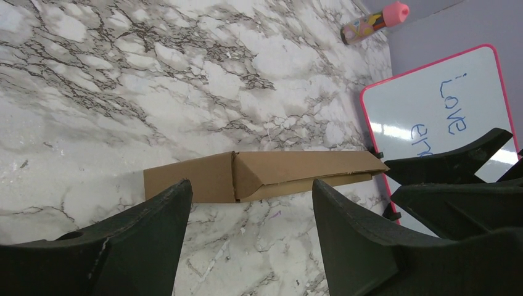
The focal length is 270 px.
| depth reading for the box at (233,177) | 16.2 cm |
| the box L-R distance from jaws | left by 1.1 cm |
